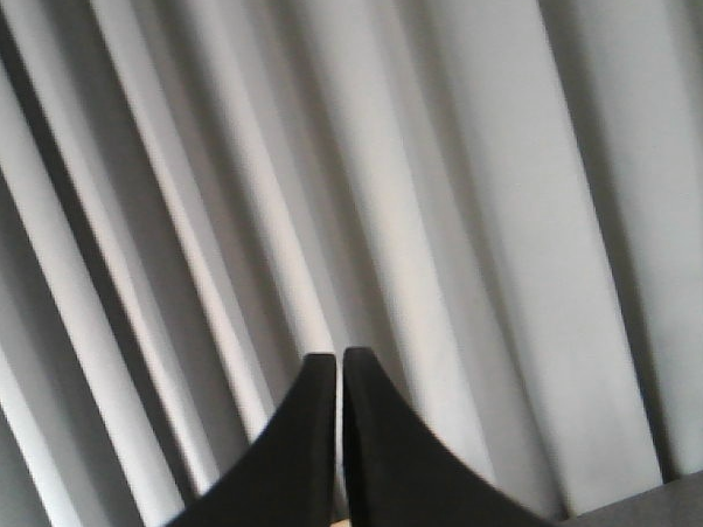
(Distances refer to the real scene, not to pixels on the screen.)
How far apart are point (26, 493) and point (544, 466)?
556 millimetres

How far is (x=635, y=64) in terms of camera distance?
0.572 metres

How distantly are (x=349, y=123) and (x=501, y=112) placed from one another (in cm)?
15.4

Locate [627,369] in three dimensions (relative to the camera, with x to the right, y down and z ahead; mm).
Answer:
(297, 114, 624)

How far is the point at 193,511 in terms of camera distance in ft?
0.213

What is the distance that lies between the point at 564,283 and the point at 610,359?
0.318 feet

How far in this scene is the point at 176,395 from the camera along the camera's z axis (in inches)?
21.67

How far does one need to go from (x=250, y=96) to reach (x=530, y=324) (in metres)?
0.382

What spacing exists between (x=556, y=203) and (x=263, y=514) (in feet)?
1.899

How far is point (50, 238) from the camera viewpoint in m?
0.538

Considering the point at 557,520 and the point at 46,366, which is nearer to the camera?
the point at 46,366

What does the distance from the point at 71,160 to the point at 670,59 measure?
23.36 inches

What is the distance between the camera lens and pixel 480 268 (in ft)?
2.044

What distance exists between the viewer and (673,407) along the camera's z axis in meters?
0.643

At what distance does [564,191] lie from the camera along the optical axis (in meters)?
0.587

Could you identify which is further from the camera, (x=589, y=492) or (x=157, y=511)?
(x=589, y=492)

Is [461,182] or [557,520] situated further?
[557,520]

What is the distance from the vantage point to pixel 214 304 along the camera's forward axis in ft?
1.792

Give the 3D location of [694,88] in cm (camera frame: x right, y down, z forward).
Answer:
(34.3, -17.5, 57.0)

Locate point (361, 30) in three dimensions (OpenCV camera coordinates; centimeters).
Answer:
(0.9, -22.1, 53.9)

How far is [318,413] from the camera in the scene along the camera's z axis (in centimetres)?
8.8

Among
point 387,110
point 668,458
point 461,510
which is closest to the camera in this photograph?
point 461,510

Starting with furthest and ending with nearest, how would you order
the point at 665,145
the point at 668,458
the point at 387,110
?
the point at 668,458
the point at 665,145
the point at 387,110
